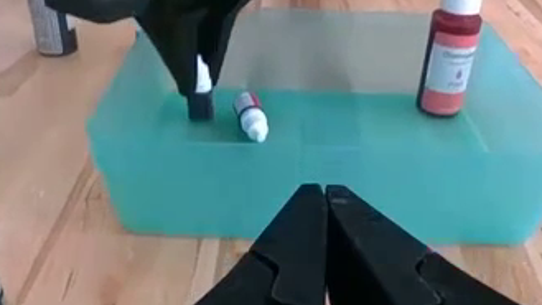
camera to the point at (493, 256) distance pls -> Roughly 293mm.
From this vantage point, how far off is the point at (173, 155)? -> Roughly 258mm.
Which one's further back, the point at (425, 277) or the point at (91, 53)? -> The point at (91, 53).
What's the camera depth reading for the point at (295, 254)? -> Roughly 74mm.
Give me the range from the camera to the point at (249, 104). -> Roughly 374mm.
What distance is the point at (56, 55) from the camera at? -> Roughly 480mm.
